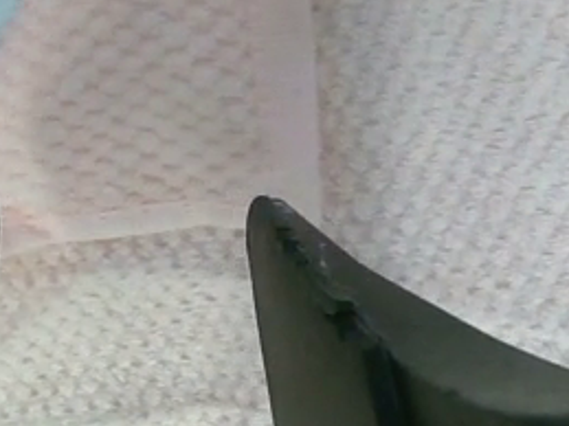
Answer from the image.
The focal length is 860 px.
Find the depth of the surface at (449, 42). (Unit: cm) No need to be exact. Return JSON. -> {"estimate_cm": 16}
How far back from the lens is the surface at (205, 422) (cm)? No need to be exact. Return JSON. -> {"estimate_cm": 20}
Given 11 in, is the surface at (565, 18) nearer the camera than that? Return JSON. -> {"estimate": true}
